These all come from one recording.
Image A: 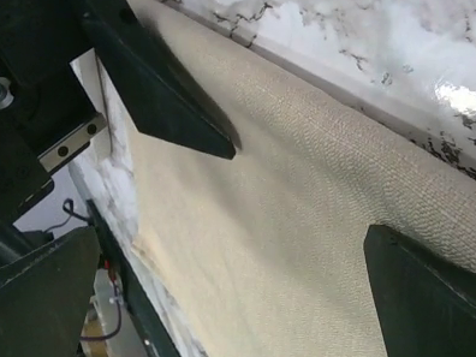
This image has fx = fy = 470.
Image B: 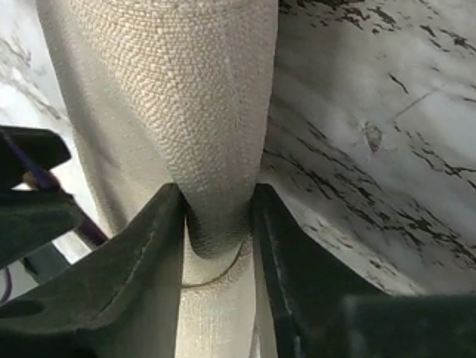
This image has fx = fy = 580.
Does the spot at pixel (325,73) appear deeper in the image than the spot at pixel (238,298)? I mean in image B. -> nope
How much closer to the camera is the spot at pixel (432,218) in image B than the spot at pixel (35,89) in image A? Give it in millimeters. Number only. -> 123
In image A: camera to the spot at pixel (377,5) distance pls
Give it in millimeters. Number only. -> 126
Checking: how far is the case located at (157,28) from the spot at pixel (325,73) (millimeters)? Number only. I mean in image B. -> 40
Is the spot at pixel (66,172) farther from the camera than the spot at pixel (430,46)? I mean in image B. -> yep
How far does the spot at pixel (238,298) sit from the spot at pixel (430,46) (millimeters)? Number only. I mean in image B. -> 100
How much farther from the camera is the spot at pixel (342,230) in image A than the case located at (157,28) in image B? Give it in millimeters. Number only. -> 69
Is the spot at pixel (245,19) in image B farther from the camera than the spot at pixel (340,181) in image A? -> nope
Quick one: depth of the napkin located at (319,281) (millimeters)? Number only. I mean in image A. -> 189
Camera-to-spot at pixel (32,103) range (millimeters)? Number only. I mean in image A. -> 244
